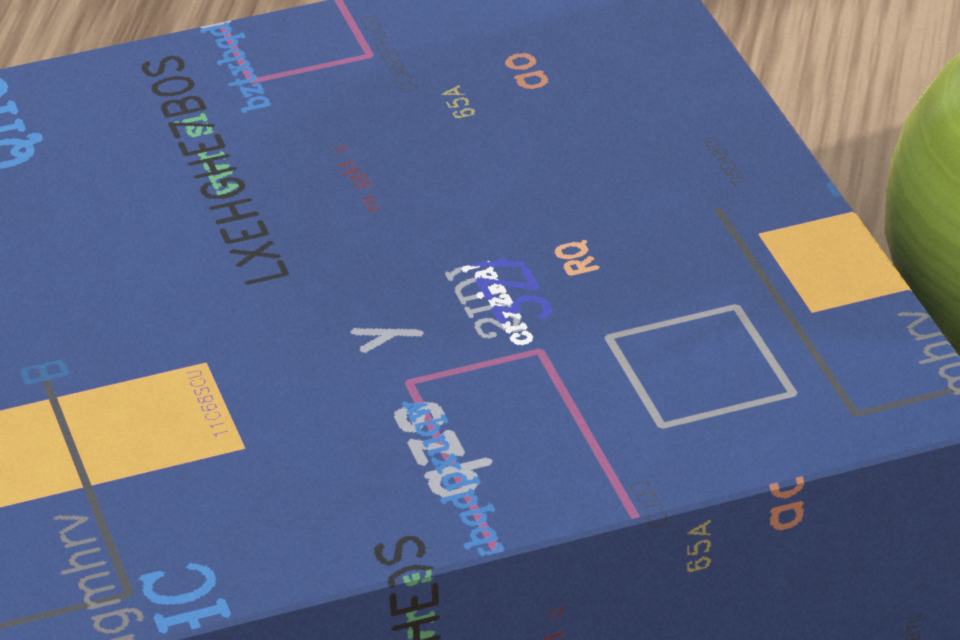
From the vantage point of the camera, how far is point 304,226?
697mm

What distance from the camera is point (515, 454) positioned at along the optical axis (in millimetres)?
641

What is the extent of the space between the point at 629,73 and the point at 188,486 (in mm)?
150

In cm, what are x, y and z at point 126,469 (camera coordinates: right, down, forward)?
(-6.3, 2.7, 64.1)

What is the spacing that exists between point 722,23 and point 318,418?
0.749ft

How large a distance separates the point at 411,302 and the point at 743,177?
0.07 m

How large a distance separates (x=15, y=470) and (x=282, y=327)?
6.0 centimetres

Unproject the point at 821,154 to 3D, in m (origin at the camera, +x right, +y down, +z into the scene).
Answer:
(0.076, -0.037, 0.801)

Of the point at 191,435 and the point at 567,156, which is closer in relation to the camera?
the point at 191,435

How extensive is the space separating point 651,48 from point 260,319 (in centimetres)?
11.6

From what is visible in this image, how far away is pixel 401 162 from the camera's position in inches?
28.07

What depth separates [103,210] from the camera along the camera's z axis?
70.4 centimetres

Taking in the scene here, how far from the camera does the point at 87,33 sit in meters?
0.85

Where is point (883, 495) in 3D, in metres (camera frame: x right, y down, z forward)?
(0.072, 0.031, 0.642)

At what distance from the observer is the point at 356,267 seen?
2.251 ft

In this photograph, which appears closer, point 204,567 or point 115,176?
point 204,567

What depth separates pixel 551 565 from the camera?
0.62 metres

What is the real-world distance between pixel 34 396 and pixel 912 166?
6.93 inches

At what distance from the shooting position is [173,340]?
67.0 centimetres

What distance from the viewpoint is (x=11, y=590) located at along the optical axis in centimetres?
61.7
